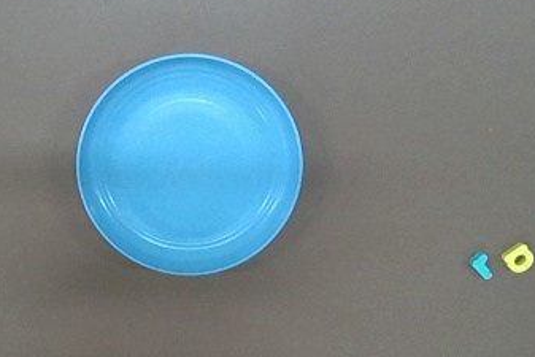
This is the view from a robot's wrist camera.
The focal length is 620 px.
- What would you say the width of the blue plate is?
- approx. 19.6 cm
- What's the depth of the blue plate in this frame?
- approx. 55.2 cm
